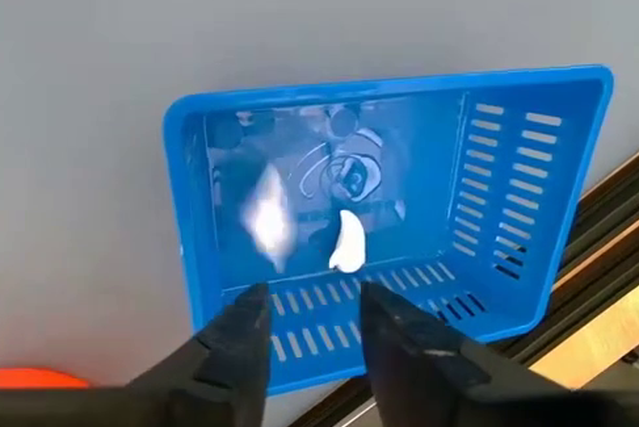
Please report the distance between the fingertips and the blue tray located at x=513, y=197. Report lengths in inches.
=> ~5.0 inches.
